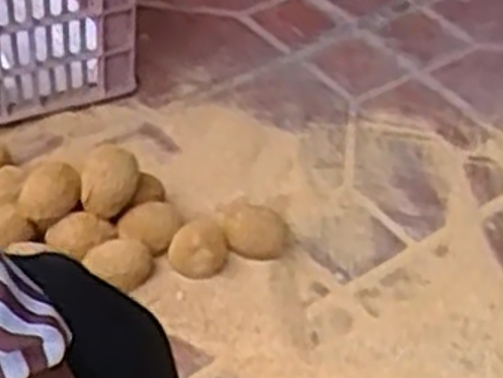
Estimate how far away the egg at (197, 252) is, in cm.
92.1
